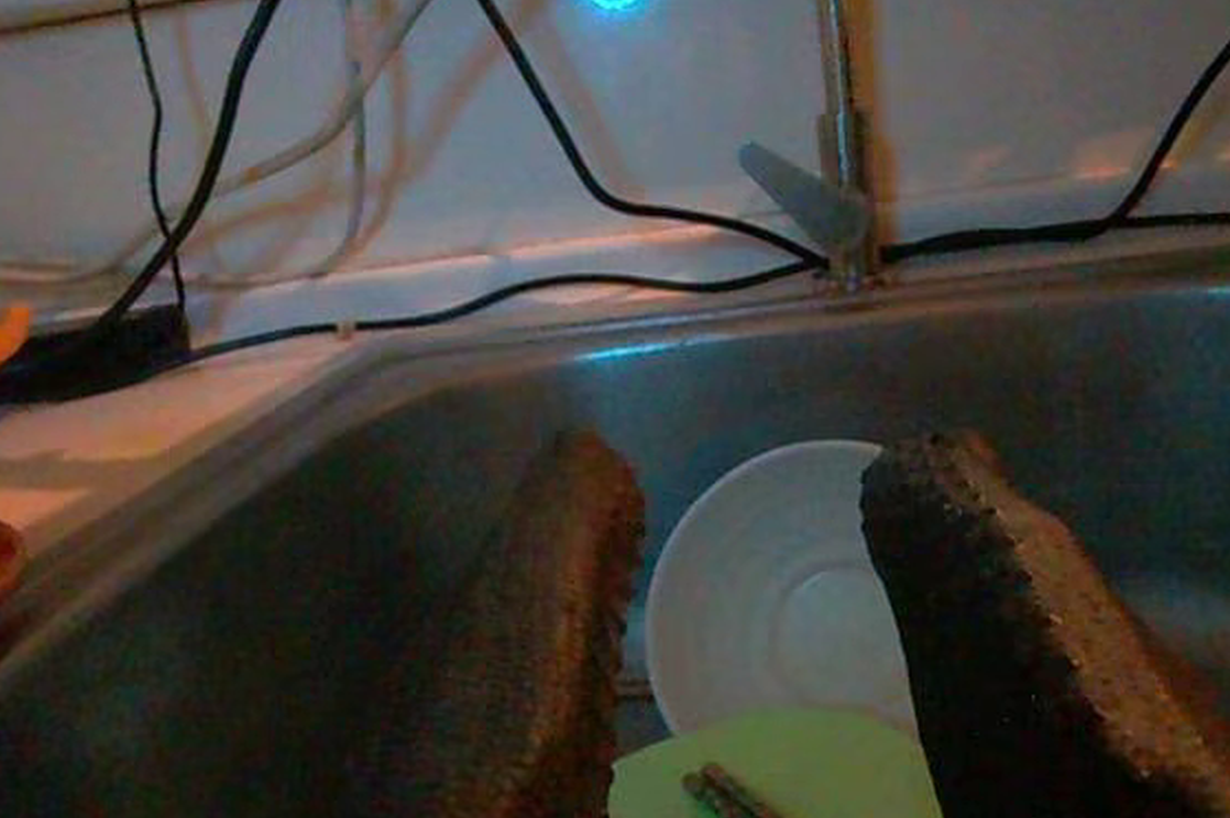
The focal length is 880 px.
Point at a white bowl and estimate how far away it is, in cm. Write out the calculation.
Location: (769, 601)
Opposite edges: (751, 460), (782, 704)
Size in the image = sqrt((782 - 751)^2 + (704 - 460)^2) = 246 px
True size: about 11.6 cm
Distance from the camera = focal length * true size / size in the image = 880 * 11.6 / 246 = 41.5 cm
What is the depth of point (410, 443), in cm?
42.1
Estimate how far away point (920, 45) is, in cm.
47.8
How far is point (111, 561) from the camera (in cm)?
26.8
